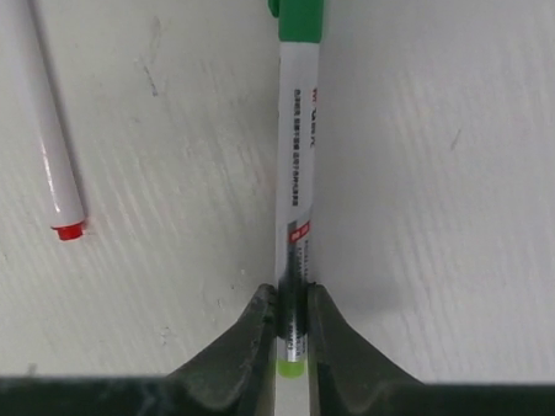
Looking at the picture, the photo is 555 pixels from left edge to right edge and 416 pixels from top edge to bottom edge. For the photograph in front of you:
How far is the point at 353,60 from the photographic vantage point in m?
0.129

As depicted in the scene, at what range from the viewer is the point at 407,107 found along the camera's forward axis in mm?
130

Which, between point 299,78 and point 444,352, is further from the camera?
point 444,352

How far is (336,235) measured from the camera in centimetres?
14.3

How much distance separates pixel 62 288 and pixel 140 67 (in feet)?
0.254

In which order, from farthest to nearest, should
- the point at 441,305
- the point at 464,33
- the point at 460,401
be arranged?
the point at 441,305 → the point at 464,33 → the point at 460,401

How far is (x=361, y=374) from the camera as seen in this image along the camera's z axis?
0.078 metres

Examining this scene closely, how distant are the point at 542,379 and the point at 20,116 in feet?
0.596

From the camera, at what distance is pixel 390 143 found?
134mm

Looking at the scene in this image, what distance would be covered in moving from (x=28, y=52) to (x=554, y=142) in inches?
5.76

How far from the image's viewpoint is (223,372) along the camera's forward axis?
3.16 inches

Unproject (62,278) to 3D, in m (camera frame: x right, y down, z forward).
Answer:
(-0.071, 0.023, 0.158)

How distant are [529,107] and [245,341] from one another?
0.097 m

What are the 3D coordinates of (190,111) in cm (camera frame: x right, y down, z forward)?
(-2.4, -2.7, 13.8)

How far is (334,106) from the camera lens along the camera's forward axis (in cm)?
13.3

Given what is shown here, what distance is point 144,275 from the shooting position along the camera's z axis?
0.507ft

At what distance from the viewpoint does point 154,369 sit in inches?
6.50

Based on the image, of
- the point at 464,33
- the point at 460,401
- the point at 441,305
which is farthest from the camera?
the point at 441,305

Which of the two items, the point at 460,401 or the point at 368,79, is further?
the point at 368,79

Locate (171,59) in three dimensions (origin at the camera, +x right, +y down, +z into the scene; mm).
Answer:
(-29, -40, 134)

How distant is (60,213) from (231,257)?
5.2 cm

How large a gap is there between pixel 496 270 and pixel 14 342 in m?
0.163
